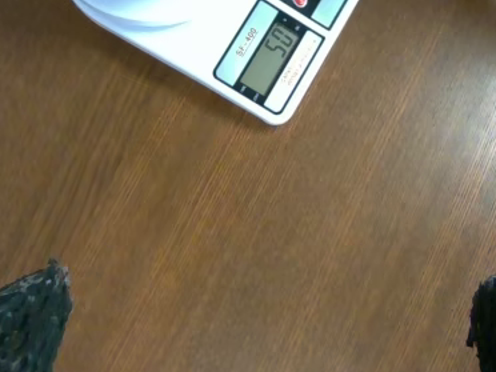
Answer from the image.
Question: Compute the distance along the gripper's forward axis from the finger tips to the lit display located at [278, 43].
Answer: 23.8 centimeters

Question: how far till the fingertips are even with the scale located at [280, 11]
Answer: 25.0 centimeters

